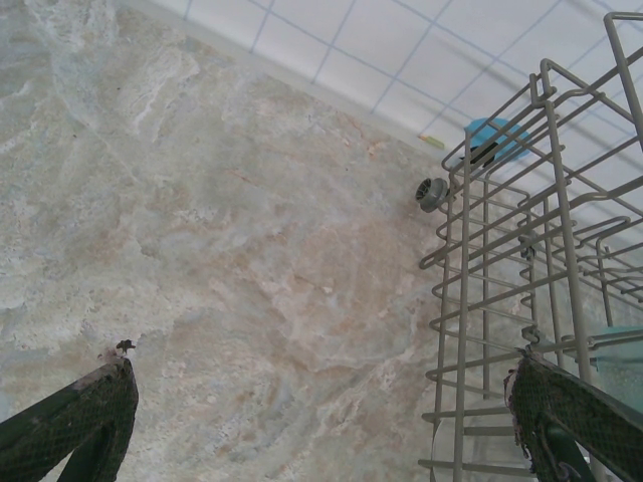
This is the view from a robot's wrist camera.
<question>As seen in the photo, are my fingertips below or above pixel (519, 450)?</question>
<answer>Above</answer>
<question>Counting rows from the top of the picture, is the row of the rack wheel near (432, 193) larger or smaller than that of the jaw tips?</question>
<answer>Smaller</answer>
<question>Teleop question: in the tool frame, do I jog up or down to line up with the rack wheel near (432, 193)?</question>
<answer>Down</answer>
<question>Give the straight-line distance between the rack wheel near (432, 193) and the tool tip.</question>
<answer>Approx. 31.3 cm</answer>
